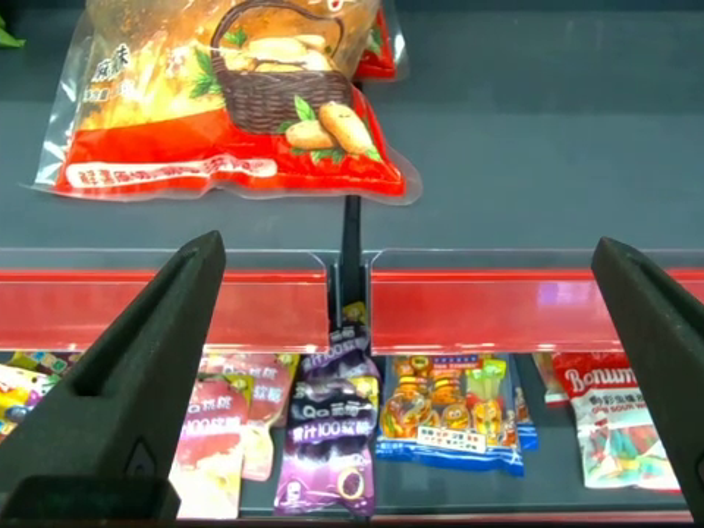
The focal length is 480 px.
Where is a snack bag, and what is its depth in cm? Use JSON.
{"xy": [446, 415], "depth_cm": 55.9}
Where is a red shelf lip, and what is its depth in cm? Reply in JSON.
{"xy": [443, 310], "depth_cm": 21.6}
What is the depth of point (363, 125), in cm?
23.6
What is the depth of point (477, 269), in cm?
21.2
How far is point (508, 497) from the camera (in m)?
0.529
